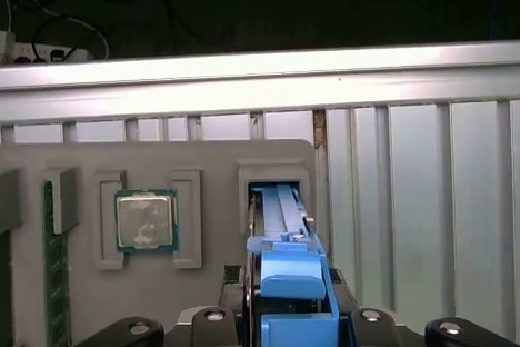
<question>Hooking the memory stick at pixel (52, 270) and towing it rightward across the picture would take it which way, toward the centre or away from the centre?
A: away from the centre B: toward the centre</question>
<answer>B</answer>
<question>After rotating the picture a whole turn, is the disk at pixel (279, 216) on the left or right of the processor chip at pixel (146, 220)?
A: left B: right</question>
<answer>B</answer>
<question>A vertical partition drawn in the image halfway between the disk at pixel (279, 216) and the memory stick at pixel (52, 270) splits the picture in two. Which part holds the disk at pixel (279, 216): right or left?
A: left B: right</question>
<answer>B</answer>
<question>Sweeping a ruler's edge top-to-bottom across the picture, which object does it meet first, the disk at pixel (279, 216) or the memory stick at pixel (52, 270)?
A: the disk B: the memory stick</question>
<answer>A</answer>
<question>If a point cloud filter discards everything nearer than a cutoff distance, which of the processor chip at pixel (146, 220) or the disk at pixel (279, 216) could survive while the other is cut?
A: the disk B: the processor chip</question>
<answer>B</answer>
